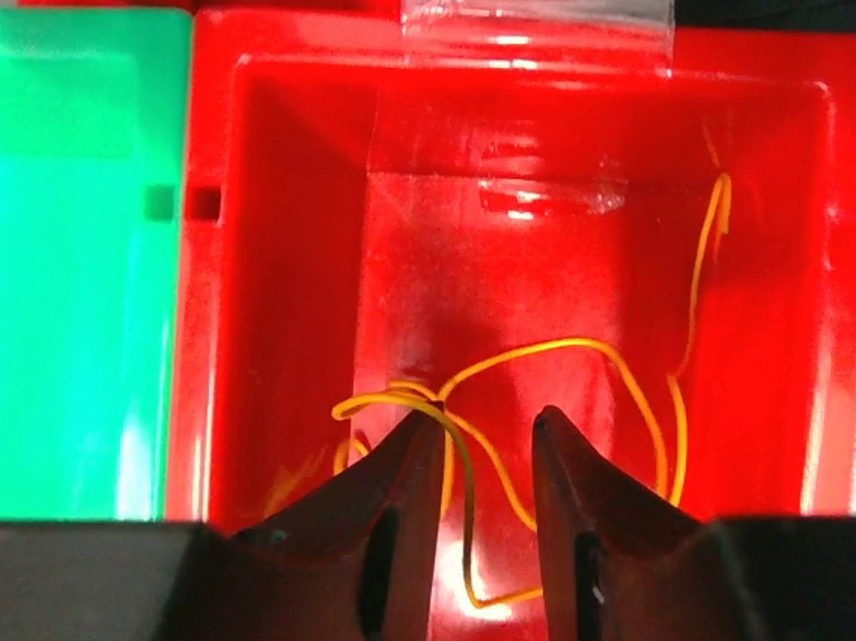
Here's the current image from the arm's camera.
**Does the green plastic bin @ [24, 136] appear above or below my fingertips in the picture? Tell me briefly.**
In the picture, the green plastic bin @ [24, 136] is above the fingertips.

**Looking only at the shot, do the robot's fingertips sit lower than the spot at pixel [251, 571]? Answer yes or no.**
No.

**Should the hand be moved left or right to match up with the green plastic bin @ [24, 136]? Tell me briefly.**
To center on the green plastic bin @ [24, 136], the arm must translate left.

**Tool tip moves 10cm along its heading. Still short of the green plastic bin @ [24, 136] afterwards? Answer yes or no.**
No.

